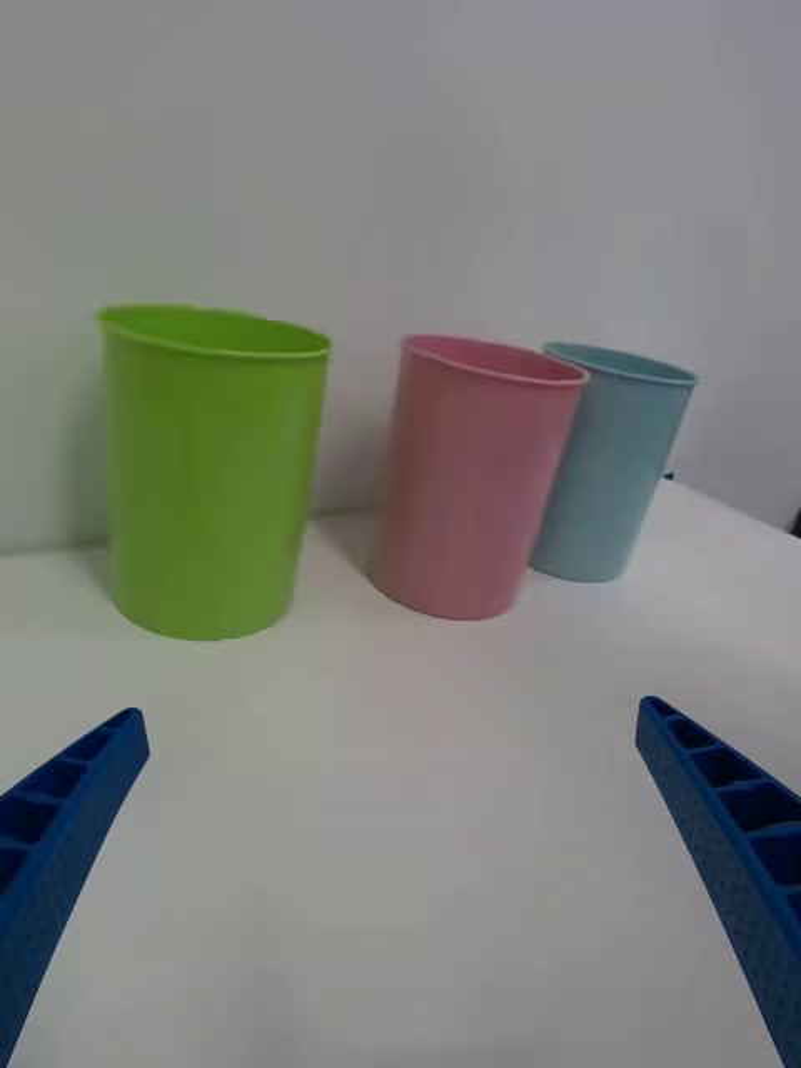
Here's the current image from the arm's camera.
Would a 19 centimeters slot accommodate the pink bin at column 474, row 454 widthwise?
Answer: yes
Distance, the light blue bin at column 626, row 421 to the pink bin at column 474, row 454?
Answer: 18.9 centimeters
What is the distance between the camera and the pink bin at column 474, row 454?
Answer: 52.4 centimeters
